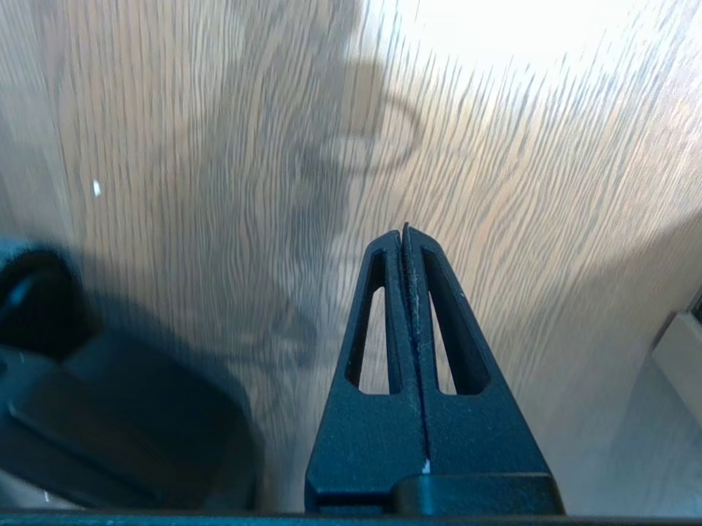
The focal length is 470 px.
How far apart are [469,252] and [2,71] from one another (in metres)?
0.44

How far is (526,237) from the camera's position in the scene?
44.5cm

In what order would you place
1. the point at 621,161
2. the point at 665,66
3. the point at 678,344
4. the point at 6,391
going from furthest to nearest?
the point at 678,344 → the point at 621,161 → the point at 665,66 → the point at 6,391

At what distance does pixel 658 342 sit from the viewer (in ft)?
1.63

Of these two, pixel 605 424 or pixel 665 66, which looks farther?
pixel 605 424

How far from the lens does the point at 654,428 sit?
561 millimetres

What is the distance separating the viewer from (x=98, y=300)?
20.33 inches

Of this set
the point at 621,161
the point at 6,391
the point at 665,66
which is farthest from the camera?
the point at 621,161

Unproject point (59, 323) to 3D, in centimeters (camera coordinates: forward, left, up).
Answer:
(47.0, 29.1, -6.0)

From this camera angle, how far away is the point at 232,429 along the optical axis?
49.5cm

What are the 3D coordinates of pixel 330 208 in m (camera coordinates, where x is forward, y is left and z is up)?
(0.444, 0.021, 0.052)

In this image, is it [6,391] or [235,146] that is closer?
[6,391]

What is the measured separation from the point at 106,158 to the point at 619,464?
696mm

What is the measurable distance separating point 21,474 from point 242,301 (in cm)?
25.3

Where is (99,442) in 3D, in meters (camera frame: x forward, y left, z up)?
(0.324, 0.174, -0.124)

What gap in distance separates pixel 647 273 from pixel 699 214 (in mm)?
71

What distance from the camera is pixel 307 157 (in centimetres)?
42.1

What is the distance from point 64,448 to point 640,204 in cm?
49.7

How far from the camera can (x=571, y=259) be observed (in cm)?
45.4

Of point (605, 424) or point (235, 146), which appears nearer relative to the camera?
point (235, 146)

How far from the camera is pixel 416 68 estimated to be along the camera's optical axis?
37.7cm

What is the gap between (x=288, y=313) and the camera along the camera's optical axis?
0.51 metres

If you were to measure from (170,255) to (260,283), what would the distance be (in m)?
0.10
